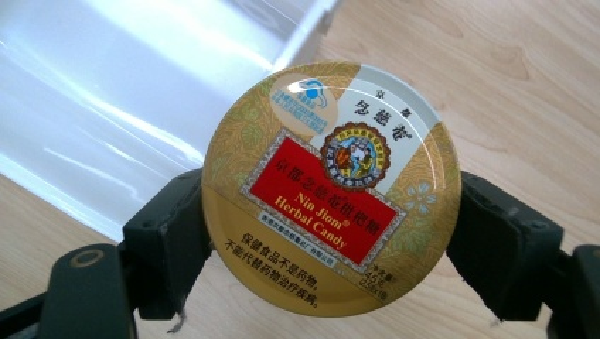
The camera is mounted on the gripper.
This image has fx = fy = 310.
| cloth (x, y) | No cloth in view. |
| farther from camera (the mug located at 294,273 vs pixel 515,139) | No mug in this image. |
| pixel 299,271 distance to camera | 0.080 m. |
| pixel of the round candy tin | 330,187 |
